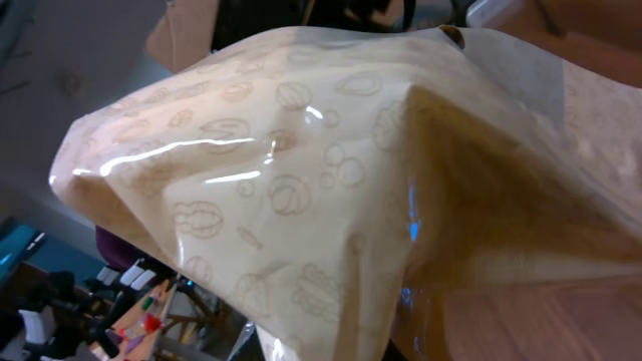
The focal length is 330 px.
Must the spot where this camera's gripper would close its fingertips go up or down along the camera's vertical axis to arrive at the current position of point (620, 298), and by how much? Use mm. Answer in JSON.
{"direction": "down", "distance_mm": 108}

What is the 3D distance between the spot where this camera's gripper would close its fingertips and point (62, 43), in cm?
417.6

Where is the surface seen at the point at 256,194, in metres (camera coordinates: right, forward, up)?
(-0.013, 0.071, -0.003)

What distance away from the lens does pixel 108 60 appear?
3281mm

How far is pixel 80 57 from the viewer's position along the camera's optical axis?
3207 mm

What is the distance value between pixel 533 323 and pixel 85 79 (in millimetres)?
4026

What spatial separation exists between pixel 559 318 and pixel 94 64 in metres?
4.051

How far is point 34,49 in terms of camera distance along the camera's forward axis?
3083mm

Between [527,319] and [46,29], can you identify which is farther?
[46,29]

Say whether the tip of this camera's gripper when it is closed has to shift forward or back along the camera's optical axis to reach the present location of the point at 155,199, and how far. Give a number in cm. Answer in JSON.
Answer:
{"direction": "back", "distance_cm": 2.4}

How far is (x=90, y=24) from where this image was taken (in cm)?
319.6

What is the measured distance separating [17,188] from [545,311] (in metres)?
4.173

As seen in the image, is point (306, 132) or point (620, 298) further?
point (620, 298)

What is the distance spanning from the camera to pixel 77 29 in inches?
124.93

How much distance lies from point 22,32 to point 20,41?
3.40 inches

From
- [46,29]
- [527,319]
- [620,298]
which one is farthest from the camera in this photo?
[46,29]

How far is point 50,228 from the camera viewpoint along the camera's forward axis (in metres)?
3.088

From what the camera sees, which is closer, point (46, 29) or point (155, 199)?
point (155, 199)

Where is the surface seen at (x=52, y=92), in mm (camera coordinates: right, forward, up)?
(-2603, 3157, 848)

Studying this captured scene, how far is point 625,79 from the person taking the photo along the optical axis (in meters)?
0.560

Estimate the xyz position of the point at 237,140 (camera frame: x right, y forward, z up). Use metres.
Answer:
(-0.018, 0.072, 0.008)

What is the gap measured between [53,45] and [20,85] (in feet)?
1.604

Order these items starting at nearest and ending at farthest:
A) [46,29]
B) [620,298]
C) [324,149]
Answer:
1. [324,149]
2. [620,298]
3. [46,29]

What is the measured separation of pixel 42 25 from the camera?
3.082 metres

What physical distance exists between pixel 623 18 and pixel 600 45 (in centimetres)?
6.0

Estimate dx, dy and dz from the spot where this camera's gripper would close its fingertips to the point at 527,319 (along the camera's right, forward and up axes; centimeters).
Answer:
(28.6, 34.6, -15.7)

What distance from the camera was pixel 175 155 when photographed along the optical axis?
0.071 meters
